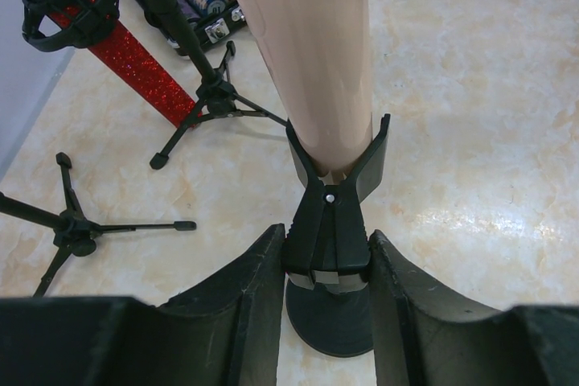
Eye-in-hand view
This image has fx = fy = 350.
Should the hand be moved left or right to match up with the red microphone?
Left.
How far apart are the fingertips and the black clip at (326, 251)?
1.8 cm.
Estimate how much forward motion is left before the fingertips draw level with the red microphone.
20.1 cm.
